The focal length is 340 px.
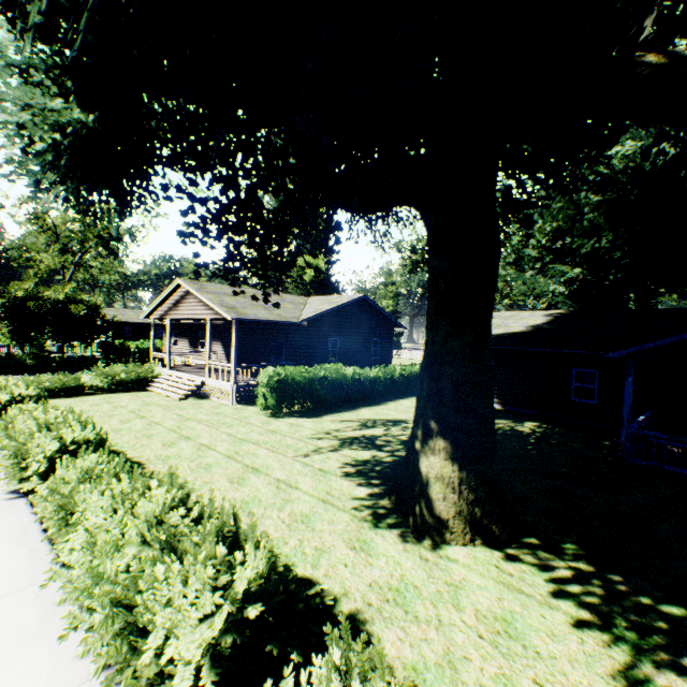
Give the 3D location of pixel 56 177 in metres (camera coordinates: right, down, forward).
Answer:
(-4.83, -2.79, 5.77)

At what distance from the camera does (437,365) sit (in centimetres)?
688

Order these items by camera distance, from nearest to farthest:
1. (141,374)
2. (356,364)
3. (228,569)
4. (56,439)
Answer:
(228,569)
(56,439)
(141,374)
(356,364)

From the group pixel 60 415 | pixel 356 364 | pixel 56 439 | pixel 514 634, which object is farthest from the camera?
pixel 356 364

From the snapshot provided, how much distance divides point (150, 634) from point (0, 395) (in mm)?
14498

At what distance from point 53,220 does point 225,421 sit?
41.0 meters

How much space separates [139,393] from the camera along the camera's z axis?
1994cm

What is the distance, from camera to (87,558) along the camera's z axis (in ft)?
16.7

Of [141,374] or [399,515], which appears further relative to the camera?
[141,374]

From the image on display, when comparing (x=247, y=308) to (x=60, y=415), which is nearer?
(x=60, y=415)

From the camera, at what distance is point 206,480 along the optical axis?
8.95m

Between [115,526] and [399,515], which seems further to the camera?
[399,515]

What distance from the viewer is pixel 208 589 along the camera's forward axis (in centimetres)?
360

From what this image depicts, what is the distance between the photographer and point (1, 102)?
24.6 feet

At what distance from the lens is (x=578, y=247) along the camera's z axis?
25.5 meters

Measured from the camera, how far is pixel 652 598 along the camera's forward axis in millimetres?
5383

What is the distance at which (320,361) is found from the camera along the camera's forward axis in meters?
22.4

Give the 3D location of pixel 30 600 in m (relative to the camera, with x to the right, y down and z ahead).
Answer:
(-4.34, 3.57, 4.77)

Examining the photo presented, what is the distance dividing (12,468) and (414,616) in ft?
31.1

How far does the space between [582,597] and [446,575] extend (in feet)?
6.72

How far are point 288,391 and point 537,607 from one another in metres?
12.2

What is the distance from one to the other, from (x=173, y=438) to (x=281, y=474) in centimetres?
512

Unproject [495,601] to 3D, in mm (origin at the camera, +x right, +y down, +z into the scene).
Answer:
(2297, 3905, 5195)
